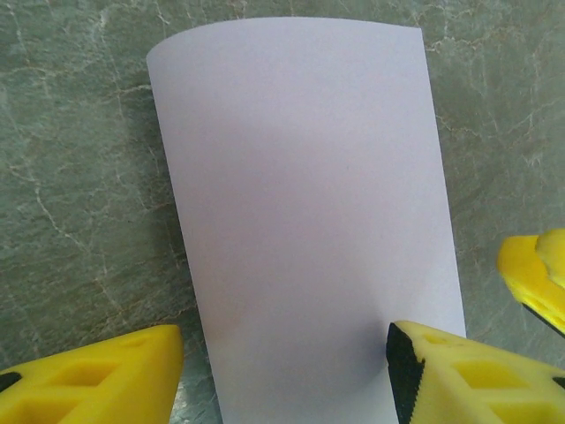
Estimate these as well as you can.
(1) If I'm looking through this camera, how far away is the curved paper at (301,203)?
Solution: I'd estimate 8.3 centimetres.
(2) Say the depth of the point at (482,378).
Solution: The camera is 7.0 centimetres from the point at (482,378).
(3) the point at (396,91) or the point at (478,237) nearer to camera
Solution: The nearer one is the point at (396,91).
